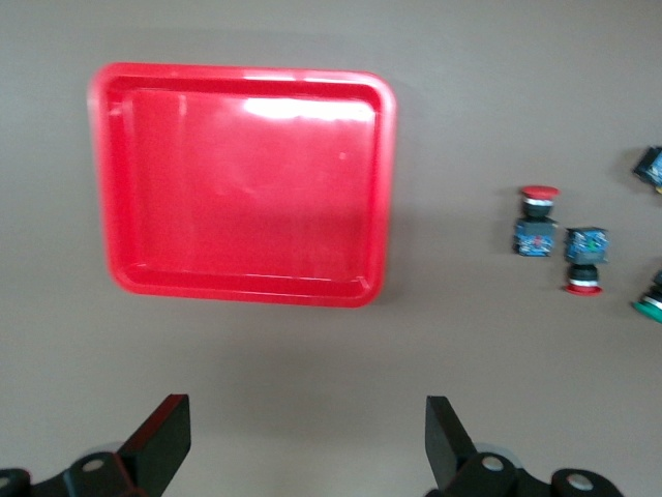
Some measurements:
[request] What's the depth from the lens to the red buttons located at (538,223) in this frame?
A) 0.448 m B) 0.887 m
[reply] A
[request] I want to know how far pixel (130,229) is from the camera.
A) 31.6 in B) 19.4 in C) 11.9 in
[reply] B
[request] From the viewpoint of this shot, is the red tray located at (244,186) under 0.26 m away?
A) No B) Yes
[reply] A
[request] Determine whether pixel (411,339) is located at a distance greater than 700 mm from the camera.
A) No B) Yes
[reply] A
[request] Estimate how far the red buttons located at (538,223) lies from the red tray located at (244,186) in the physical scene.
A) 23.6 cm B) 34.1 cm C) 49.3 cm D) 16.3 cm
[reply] B
